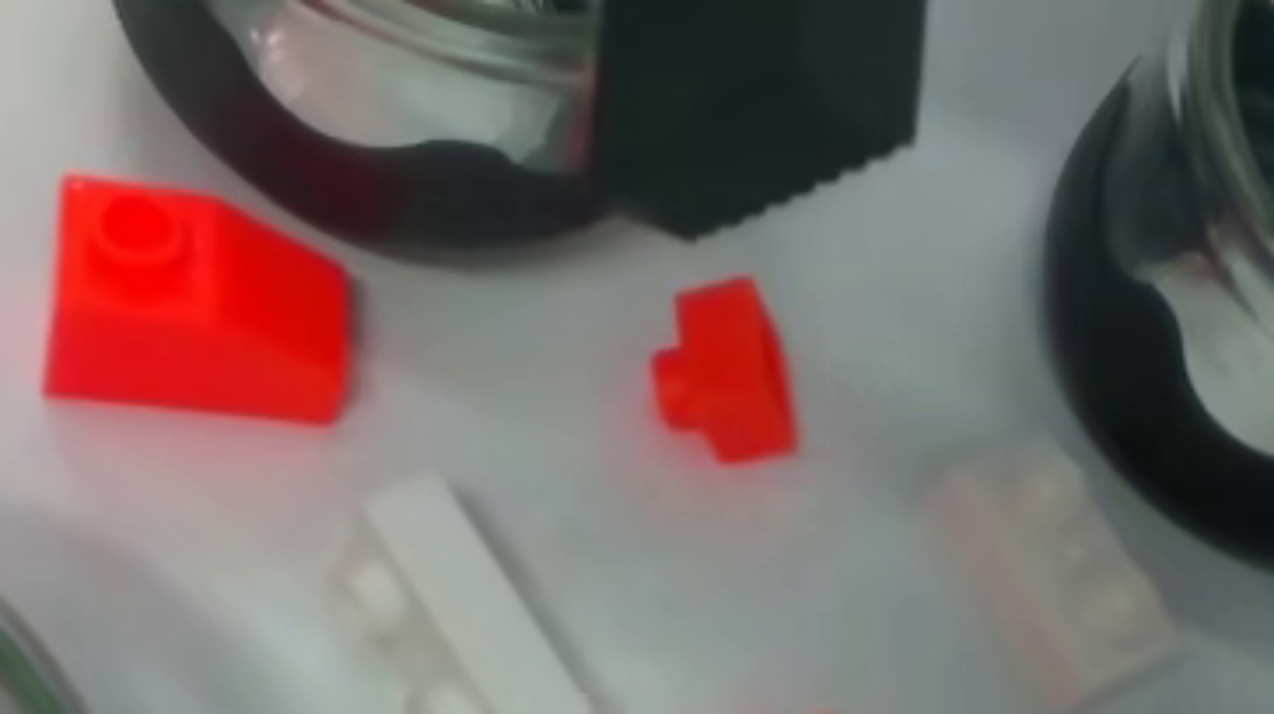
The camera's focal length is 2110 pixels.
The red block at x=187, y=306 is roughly 2 cm across.
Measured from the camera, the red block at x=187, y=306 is 22 cm away.
